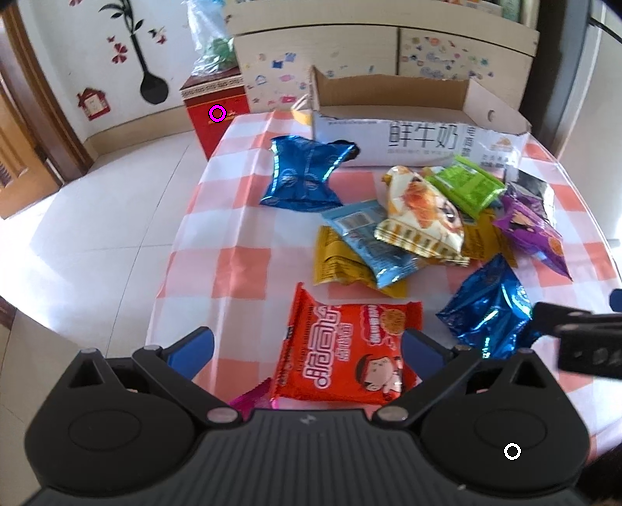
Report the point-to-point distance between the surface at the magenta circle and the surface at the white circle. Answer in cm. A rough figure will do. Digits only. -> 79
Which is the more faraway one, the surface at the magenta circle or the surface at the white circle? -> surface at the magenta circle
